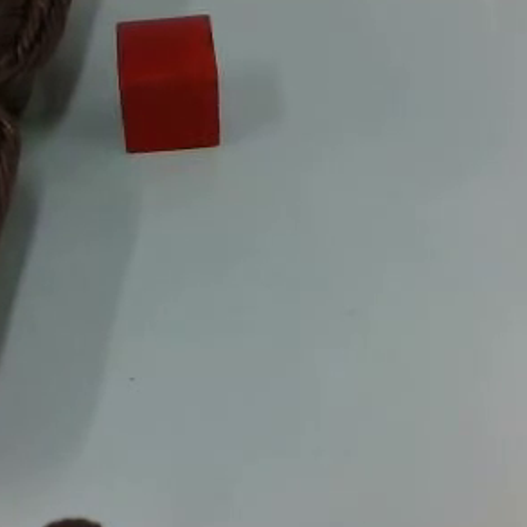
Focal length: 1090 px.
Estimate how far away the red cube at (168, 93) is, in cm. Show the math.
True size ≈ 6.5 cm
Endpoints: (163, 20), (173, 148)
Apparent size = √((173 − 163)² + (148 − 20)²) = 128 px
Depth = focal length × true size / apparent size = 1090 × 6.5 / 128 = 55.4 cm
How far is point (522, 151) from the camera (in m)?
0.557
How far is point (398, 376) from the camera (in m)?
0.474
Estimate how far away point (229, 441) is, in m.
0.459
